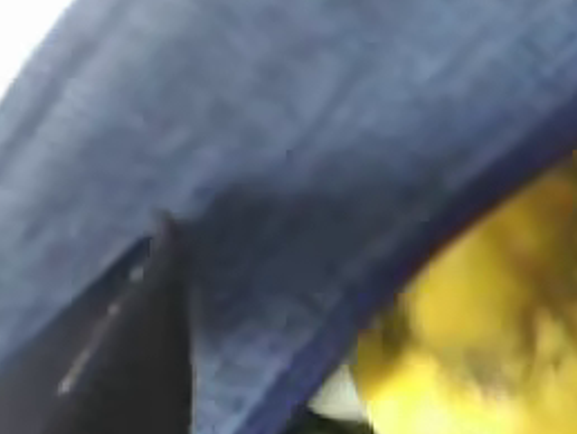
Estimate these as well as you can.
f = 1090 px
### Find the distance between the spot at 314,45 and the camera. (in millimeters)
115 millimeters.

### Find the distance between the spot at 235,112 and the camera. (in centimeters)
11.9 centimeters.

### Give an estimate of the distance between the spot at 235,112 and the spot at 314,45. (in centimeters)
1.1 centimeters.

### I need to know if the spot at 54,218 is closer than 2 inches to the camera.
No.

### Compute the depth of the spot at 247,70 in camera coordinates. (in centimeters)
11.6 centimeters.

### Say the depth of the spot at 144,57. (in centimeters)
11.4 centimeters.

